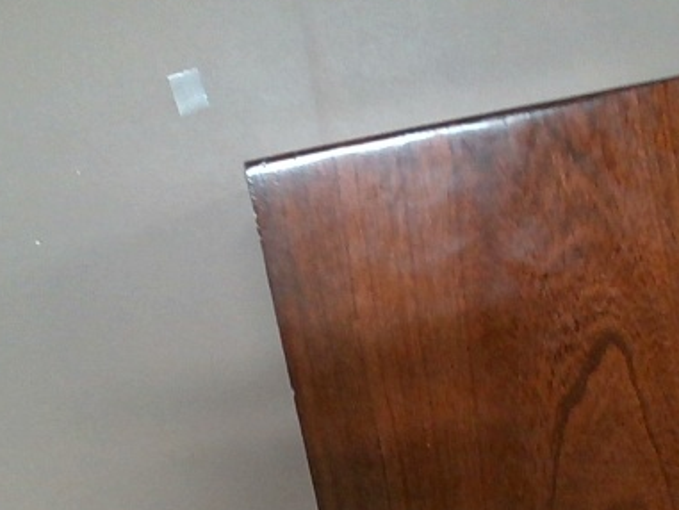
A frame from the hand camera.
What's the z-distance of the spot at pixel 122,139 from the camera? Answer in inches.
roughly 21.0 inches
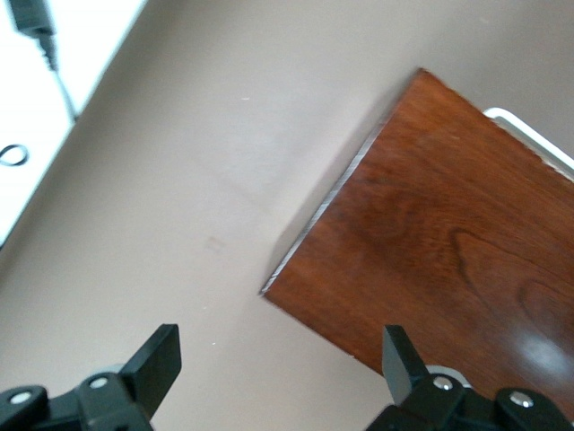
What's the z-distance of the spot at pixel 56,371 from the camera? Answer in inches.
roughly 23.6 inches
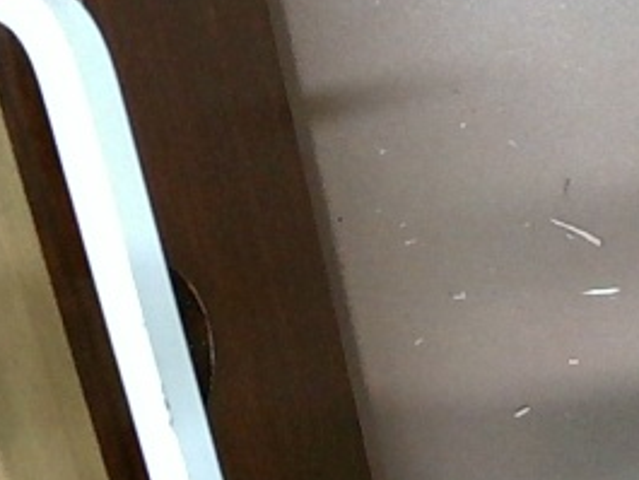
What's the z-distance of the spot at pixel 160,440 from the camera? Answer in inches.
roughly 6.5 inches
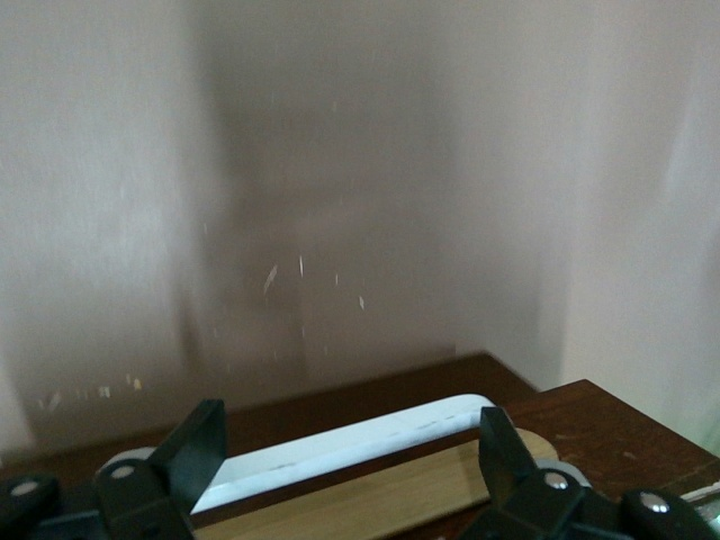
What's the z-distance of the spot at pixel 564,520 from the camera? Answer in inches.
roughly 3.6 inches
